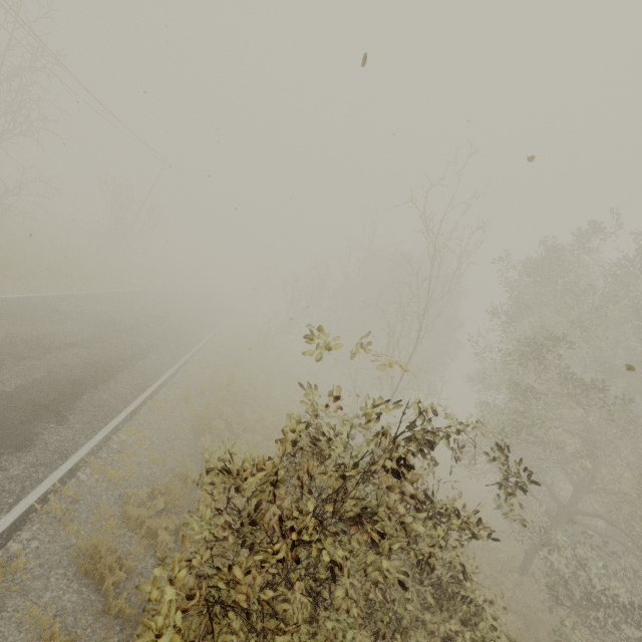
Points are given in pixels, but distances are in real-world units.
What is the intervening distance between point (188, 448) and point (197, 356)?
9650 mm

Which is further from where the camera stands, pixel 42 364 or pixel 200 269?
pixel 200 269

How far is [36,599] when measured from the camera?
16.2ft

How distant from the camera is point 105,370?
11867mm

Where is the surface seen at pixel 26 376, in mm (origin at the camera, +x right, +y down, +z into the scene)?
(-8455, 1599, 9219)

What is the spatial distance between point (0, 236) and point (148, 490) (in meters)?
23.7

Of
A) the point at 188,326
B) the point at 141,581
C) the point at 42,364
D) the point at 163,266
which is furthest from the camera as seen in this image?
the point at 163,266

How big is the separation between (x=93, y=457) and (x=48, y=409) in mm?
1921

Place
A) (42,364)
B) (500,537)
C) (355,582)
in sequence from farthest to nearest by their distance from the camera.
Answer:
(500,537) → (42,364) → (355,582)

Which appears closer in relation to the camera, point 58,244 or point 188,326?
point 188,326

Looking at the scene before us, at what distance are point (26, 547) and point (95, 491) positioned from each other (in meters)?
1.74

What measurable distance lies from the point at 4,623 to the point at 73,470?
3.15m

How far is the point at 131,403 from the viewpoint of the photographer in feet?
35.8

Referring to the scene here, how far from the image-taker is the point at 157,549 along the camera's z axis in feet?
21.5

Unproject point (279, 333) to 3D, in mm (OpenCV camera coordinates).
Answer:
(-3429, 1033, 26438)

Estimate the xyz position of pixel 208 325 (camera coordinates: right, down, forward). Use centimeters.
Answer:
(-984, 39, 2800)

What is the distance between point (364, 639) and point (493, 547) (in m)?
16.1

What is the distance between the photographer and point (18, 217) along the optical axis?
29.2 metres

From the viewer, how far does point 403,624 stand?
5324 millimetres

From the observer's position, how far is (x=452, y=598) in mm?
5926

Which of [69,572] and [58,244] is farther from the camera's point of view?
[58,244]

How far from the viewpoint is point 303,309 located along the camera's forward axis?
91.0 feet

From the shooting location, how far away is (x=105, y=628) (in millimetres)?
5055
